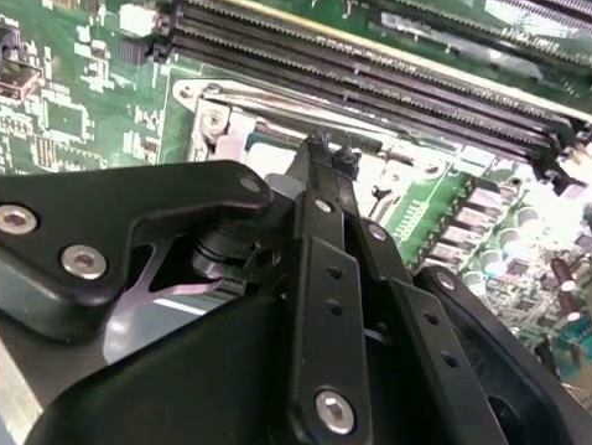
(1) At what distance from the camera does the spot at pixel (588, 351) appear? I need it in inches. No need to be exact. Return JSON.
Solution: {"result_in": 9}
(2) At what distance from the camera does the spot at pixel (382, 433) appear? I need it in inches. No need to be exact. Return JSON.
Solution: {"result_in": 3}
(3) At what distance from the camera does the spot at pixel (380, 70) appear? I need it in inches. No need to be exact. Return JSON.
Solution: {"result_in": 6}
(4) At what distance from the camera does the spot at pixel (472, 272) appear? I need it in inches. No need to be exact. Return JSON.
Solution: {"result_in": 9}
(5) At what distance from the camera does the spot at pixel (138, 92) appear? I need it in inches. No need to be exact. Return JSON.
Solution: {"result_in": 7}
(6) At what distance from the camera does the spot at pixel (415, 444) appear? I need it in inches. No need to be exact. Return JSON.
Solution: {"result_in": 3}
